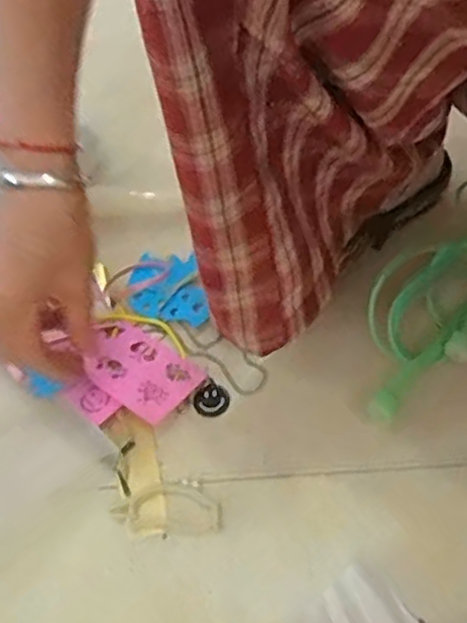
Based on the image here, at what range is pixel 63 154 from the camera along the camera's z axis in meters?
0.38

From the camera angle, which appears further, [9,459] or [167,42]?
[9,459]

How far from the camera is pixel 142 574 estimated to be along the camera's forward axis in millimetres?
431

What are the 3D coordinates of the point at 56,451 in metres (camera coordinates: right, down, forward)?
(-0.126, 0.100, 0.479)

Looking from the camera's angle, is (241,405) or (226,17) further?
(241,405)

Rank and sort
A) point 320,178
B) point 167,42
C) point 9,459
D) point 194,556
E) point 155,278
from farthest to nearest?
point 155,278, point 9,459, point 194,556, point 320,178, point 167,42

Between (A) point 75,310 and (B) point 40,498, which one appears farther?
(B) point 40,498

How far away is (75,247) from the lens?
389mm

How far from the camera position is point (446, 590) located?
0.41m

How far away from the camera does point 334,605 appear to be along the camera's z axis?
406 mm

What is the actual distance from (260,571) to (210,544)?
0.04 m

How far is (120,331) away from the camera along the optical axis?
526mm

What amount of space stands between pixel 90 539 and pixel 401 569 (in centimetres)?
20.7

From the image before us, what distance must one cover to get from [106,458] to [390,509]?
0.20 meters

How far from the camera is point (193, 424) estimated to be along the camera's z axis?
19.36 inches

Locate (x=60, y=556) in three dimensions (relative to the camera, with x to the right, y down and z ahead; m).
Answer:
(-0.116, 0.165, 0.444)

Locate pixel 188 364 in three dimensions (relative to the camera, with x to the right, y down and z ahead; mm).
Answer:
(-34, 41, 511)

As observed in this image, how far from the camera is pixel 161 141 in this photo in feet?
2.36

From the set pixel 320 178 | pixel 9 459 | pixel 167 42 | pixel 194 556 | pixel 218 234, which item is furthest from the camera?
pixel 9 459

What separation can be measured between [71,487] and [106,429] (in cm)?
4.6

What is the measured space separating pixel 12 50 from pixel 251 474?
0.976 ft

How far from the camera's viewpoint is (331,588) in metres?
0.41

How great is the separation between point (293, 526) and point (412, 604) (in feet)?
0.29
